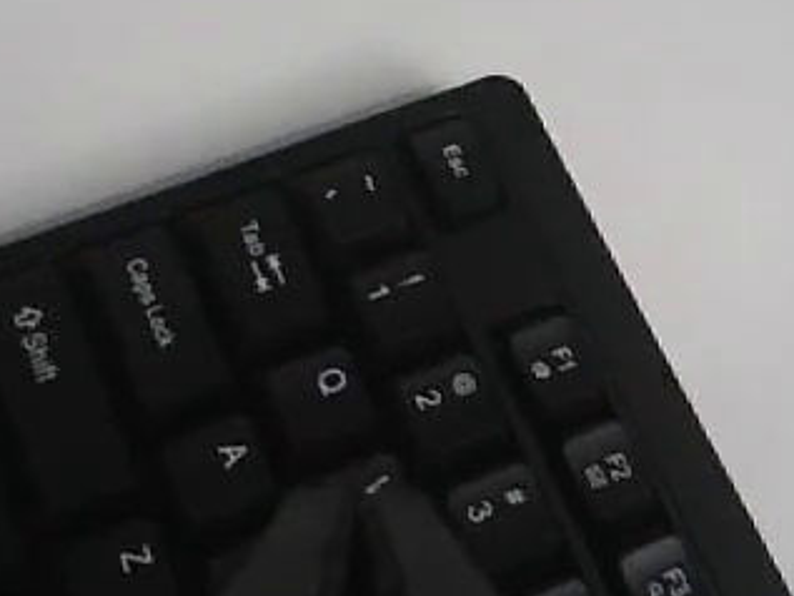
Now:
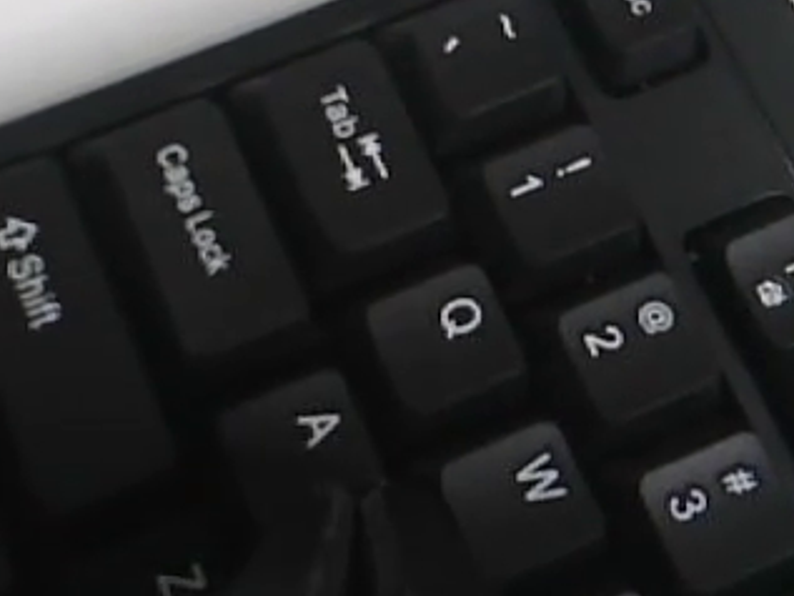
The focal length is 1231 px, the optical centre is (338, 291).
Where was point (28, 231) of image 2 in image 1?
[36, 316]
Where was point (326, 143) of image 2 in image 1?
[244, 260]
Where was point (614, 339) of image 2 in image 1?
[435, 398]
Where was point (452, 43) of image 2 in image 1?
[331, 193]
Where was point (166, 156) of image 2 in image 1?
[133, 266]
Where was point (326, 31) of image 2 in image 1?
[246, 182]
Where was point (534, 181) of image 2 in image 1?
[384, 289]
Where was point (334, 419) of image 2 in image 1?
[243, 449]
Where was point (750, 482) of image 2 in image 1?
[522, 496]
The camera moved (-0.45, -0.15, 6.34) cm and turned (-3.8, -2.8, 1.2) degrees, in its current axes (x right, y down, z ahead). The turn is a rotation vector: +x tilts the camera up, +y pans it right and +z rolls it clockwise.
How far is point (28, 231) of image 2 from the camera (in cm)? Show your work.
In image 1: (36, 316)
Lens distortion: small
With the camera's turn undone = (36, 316) rotated by (3.8, 2.8, -1.2) degrees = (99, 240)
Disparity in x = 99 - 28 = 71 px
Pixels from centre = 99 - 338 = -239 px
Depth = (focal length * move right - pixels from centre * move ahead) / disparity = (1231 * (-0.45) - (-239) * 6.34) / 71 = (-553.95 - (-1515.26)) / 71 = 961.31 / 71 = 13.5 cm
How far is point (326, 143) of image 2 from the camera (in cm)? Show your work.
In image 1: (244, 260)
Lens distortion: small
With the camera's turn undone = (244, 260) rotated by (3.8, 2.8, -1.2) degrees = (303, 180)
Disparity in y = 180 - 143 = 37 px
Pixels from centre = 180 - 291 = -111 px
Depth = (focal length * move down - pixels from centre * move ahead) / disparity = (1231 * (-0.15) - (-111) * 6.34) / 37 = (-184.65 - (-703.74)) / 37 = 519.09 / 37 = 14.0 cm
